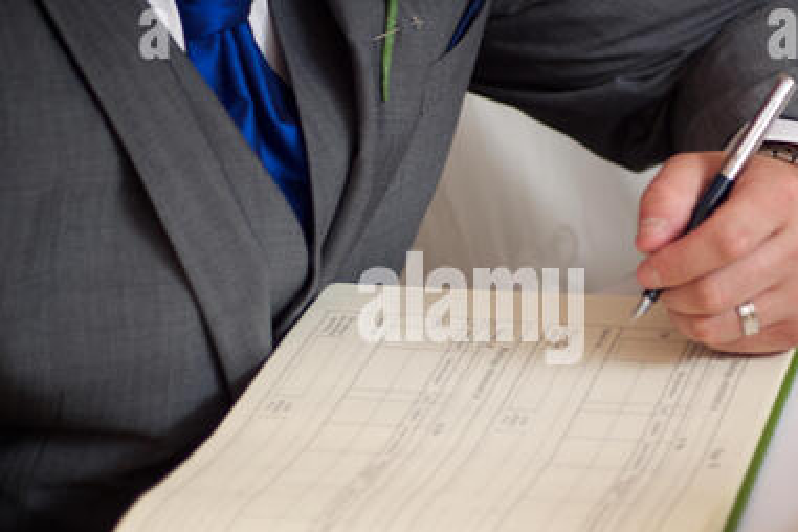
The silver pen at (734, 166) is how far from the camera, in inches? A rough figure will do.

32 inches, roughly.

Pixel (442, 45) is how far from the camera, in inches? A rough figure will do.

37 inches, roughly.

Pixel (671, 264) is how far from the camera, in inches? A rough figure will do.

31 inches, roughly.

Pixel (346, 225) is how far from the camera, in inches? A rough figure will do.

35 inches, roughly.

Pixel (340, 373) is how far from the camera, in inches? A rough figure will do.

32 inches, roughly.

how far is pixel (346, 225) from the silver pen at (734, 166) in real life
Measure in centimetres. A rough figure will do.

I get 20 centimetres.

